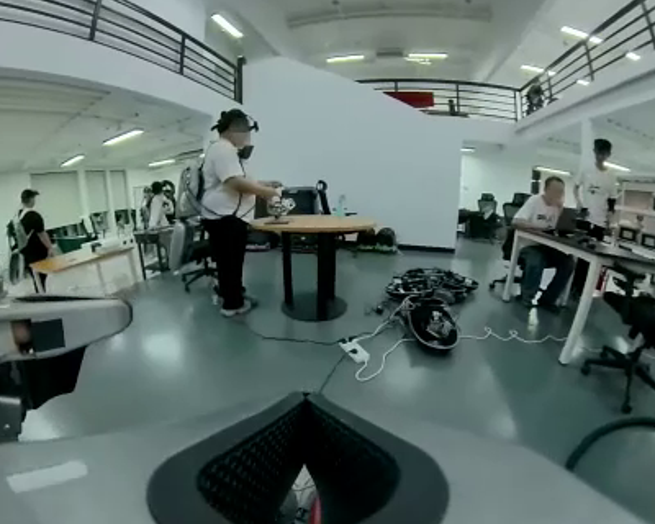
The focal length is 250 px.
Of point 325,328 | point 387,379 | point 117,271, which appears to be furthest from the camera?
point 117,271

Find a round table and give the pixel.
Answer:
(315, 248)

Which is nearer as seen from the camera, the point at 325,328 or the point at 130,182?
the point at 325,328

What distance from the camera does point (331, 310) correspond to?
1.97 meters

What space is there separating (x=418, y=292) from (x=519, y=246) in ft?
3.64

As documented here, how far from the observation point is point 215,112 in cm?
351.2

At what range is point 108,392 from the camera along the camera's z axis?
3.100 ft

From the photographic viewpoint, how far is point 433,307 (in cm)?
163.9

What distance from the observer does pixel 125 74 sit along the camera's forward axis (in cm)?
196.6

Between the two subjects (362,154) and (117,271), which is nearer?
(117,271)

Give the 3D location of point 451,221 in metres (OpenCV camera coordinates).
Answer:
(2.046, -0.673, 3.892)

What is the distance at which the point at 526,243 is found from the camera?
2.01 meters

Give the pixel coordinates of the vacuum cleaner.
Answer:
[310,510]

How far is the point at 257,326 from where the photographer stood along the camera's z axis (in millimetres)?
1731

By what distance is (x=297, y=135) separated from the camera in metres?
3.95

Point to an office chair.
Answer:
[650,313]

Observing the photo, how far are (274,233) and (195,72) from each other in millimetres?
3018

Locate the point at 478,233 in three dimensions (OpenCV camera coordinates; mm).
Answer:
(3530, -689, 5337)

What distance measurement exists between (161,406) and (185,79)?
402.9 centimetres

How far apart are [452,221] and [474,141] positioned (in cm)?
220.5
